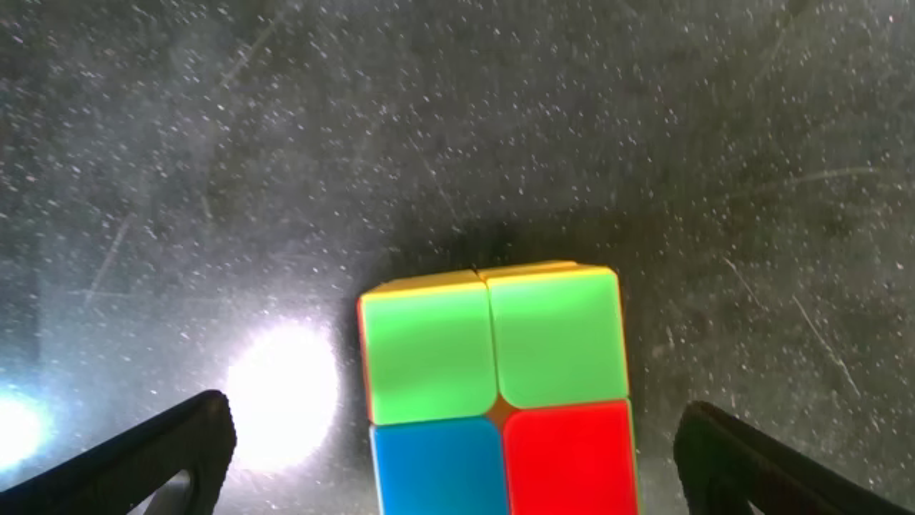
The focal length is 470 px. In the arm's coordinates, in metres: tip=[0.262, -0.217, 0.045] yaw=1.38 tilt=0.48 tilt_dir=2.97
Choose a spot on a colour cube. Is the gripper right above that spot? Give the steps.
Colour cube: pixel (493, 385)
Spot straight below the gripper: (456, 405)
Error right in the picture ≈ 0.007 m
Error up in the picture ≈ 0.007 m
Picture right, in the arm's axes = (cos(yaw), sin(yaw)) = (cos(1.38), sin(1.38)) = (0.190, 0.982)
Picture up, in the arm's axes = (-sin(yaw), cos(yaw)) = (-0.982, 0.190)
Move = error right × picture right + error up × picture up = 0.007 × (0.190, 0.982) + 0.007 × (-0.982, 0.190) = (-0.006, 0.008) m
Target = tip + move = (0.262, -0.217) + (-0.006, 0.008) = (0.256, -0.209) m
Length of the move = √((-0.006)² + 0.008²) = 0.010 m
Lined up (within 0.02 m)? 0.010 < 0.02, so yes
